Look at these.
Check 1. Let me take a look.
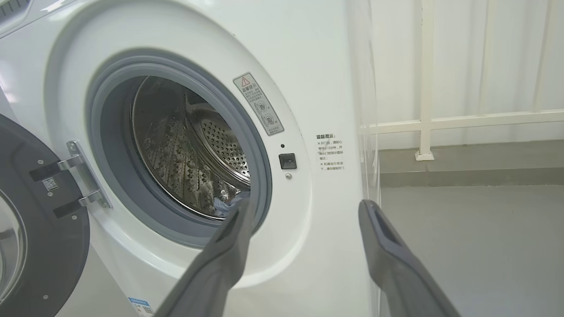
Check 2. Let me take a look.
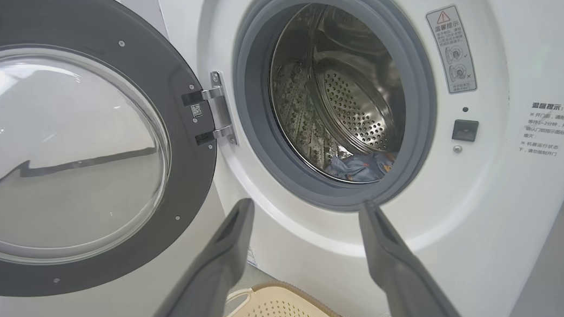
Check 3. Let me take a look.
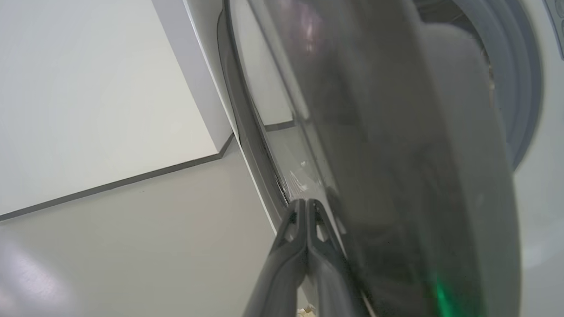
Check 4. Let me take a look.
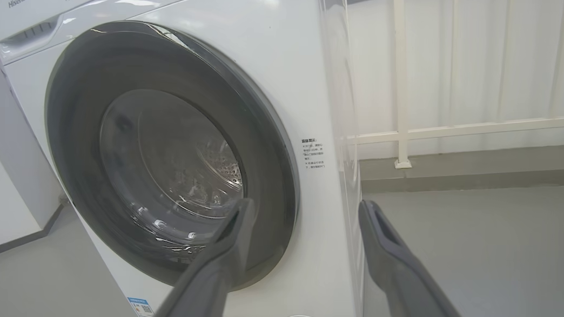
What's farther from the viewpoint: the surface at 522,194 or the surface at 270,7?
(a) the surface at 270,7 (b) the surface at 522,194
(b) the surface at 522,194
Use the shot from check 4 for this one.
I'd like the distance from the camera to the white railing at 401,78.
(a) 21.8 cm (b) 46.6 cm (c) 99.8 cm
(c) 99.8 cm
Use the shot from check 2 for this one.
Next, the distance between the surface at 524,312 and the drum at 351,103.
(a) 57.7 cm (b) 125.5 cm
(a) 57.7 cm
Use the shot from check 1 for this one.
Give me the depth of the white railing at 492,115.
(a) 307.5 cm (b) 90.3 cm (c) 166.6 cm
(b) 90.3 cm
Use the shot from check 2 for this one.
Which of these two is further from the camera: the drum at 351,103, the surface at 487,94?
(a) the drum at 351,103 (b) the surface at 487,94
(a) the drum at 351,103
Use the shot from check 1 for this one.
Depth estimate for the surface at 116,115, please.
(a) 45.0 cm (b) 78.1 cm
(a) 45.0 cm
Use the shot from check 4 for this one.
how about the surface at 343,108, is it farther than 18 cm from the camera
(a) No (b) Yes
(b) Yes
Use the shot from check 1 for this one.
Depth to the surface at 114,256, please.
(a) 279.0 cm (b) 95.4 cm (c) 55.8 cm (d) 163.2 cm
(c) 55.8 cm
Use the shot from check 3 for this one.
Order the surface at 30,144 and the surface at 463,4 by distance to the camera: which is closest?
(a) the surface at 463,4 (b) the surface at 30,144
(a) the surface at 463,4
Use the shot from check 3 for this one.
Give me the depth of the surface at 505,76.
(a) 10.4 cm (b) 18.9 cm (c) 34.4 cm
(b) 18.9 cm
